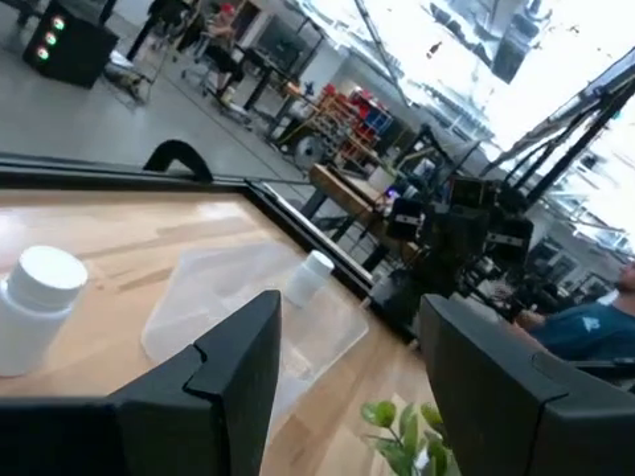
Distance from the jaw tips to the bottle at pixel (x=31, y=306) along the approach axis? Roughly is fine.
11 cm.
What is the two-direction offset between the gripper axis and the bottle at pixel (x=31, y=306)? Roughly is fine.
Left 17 cm / down 6 cm.
